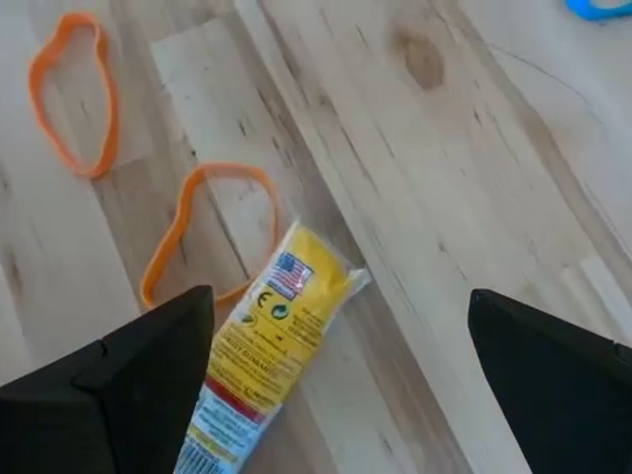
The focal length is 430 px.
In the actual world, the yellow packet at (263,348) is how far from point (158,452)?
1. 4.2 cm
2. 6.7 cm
2
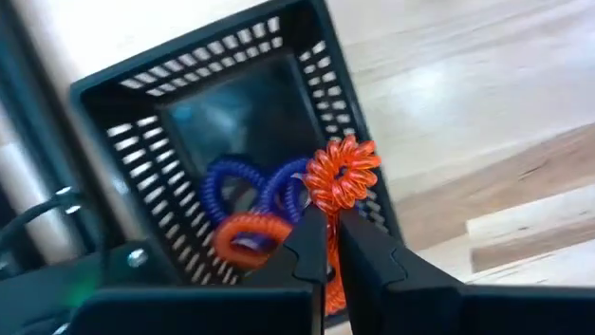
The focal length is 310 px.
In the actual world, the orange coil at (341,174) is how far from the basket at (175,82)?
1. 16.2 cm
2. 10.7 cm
2
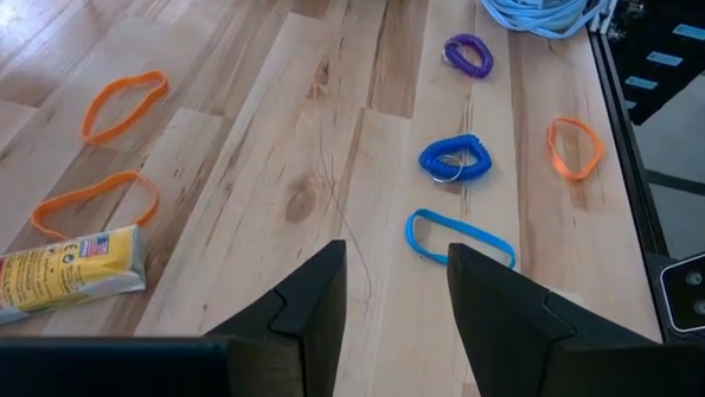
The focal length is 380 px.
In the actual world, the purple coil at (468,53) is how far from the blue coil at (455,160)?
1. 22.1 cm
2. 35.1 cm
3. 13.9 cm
3
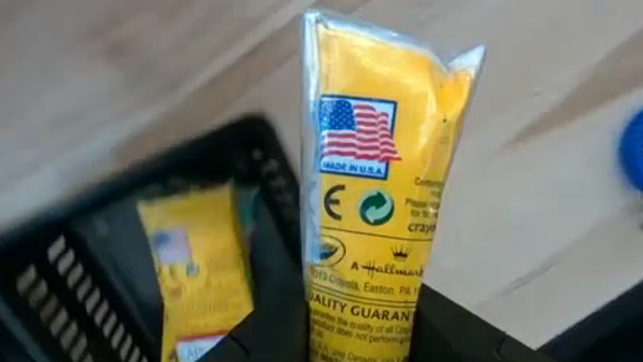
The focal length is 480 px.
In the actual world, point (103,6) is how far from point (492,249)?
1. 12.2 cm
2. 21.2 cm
2
